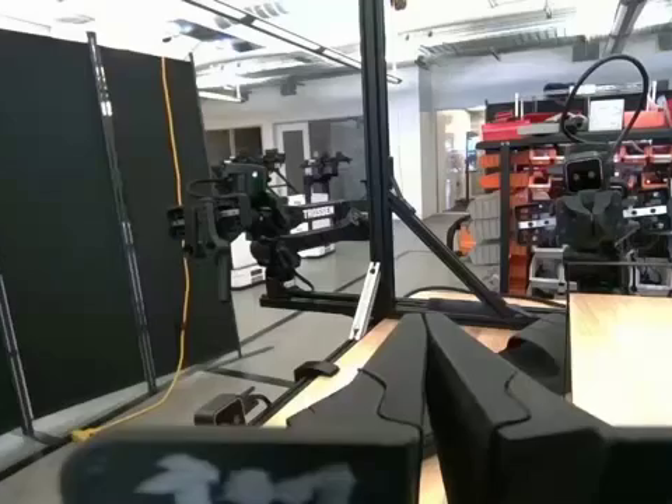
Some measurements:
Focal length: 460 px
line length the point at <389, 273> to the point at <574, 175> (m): 0.35
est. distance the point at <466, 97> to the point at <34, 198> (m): 3.90
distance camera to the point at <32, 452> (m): 1.88
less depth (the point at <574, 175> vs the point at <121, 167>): point at <574, 175>
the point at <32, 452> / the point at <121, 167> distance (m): 1.23
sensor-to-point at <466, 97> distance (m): 4.53
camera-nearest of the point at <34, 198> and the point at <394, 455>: point at <394, 455>
